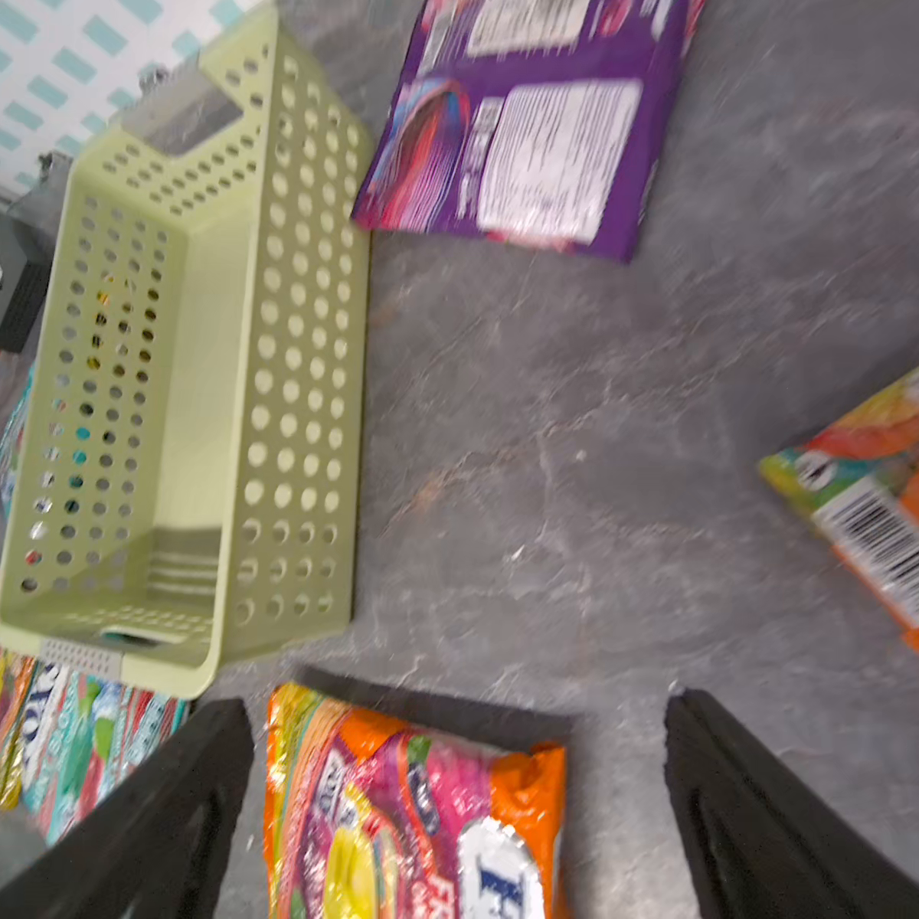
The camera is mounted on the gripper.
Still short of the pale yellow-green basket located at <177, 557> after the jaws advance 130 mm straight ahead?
Yes.
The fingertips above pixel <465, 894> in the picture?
Yes.
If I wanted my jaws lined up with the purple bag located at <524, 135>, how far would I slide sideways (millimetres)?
29 mm right.
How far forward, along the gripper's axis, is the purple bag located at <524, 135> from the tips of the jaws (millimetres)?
204 mm.
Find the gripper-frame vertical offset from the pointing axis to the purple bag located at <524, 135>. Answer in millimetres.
101 mm up.
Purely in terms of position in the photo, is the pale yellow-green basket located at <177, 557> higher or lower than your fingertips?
Higher.
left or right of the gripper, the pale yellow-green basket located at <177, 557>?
Left.
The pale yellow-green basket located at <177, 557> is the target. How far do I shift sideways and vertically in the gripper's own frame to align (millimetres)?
190 mm left and 131 mm down.
